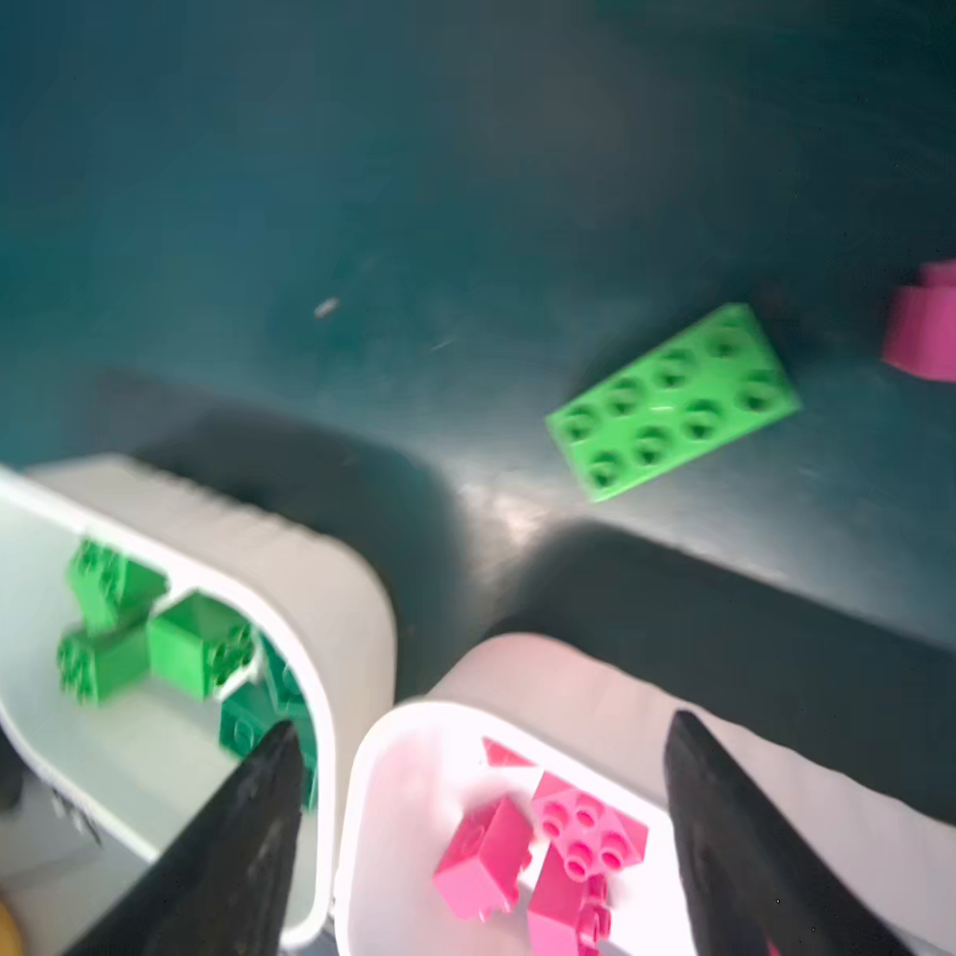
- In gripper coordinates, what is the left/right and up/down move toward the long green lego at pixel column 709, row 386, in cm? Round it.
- 7 cm to the right, 3 cm up
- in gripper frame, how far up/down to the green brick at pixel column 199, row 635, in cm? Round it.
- 11 cm down
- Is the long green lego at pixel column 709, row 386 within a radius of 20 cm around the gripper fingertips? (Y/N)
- Y
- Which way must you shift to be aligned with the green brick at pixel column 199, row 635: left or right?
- left
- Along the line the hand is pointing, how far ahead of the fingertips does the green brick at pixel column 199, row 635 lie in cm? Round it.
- about 13 cm
